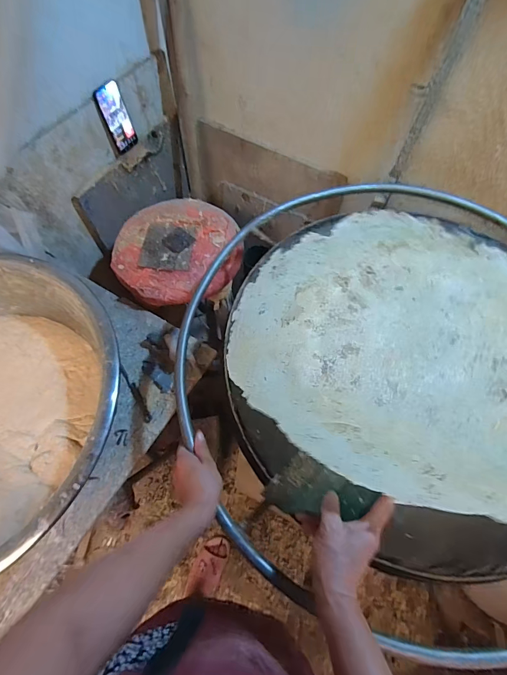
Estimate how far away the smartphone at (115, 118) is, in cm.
91.9
